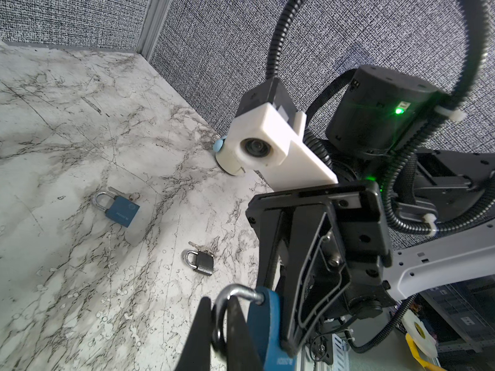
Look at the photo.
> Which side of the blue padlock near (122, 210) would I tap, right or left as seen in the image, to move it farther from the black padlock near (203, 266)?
Right
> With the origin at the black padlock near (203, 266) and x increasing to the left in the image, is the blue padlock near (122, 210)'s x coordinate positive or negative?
Positive
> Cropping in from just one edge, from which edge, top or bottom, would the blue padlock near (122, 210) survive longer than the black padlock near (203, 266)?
Bottom
